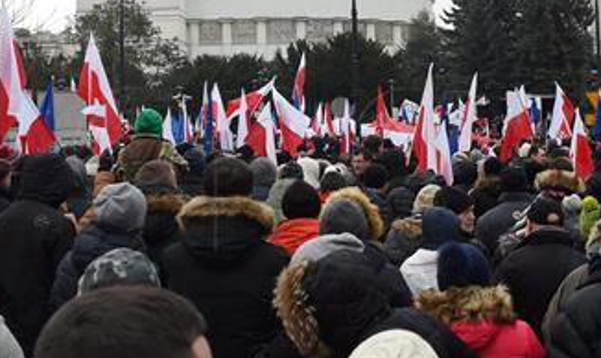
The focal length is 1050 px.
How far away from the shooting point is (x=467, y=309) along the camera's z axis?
4.16 meters

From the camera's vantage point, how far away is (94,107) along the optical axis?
39.8 feet

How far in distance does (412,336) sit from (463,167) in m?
7.40

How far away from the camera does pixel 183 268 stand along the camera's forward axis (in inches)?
190

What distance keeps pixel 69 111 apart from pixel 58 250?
22.4 m

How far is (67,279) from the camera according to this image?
16.9 ft

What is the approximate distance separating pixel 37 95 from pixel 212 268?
1326 inches

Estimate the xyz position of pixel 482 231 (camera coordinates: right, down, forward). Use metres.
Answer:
(1.22, 0.35, 7.14)

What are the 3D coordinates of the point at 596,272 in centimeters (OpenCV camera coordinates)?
(123, 38, 444)

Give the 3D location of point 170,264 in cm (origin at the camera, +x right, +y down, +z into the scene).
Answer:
(-60, 39, 486)

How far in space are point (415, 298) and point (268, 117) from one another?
10456 millimetres

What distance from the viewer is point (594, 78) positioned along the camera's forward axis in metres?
57.9

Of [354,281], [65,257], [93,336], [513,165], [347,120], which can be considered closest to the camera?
[93,336]

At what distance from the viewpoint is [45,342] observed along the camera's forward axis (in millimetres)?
1963

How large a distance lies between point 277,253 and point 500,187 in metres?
3.72

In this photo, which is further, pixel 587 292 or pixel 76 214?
pixel 76 214

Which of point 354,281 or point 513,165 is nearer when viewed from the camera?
point 354,281

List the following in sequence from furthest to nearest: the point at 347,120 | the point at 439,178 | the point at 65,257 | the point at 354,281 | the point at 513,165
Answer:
1. the point at 347,120
2. the point at 439,178
3. the point at 513,165
4. the point at 65,257
5. the point at 354,281

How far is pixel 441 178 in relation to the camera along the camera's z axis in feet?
33.7

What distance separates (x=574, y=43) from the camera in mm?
58415

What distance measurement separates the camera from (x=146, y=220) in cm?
579

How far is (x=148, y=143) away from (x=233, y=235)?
8.33 feet

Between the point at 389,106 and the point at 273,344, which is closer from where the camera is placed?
the point at 273,344
